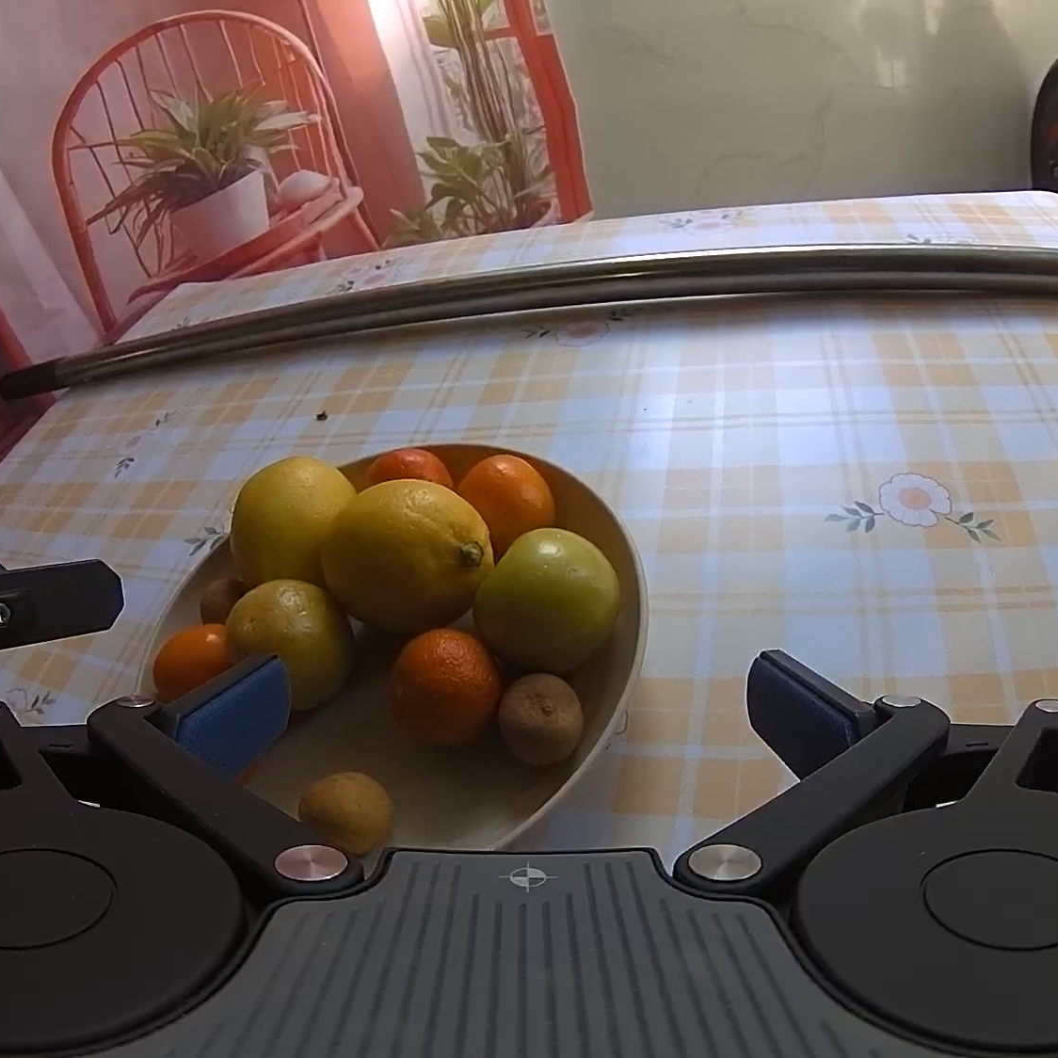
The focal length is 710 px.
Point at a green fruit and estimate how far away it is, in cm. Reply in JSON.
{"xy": [549, 605], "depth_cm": 21.0}
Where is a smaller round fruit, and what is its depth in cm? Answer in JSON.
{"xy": [444, 678], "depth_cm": 20.5}
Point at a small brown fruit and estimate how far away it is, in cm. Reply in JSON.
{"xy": [538, 712], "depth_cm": 20.1}
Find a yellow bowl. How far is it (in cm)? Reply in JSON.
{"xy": [475, 796], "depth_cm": 20.4}
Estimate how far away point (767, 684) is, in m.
0.116
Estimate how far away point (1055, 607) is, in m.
0.194
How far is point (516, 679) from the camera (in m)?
0.217
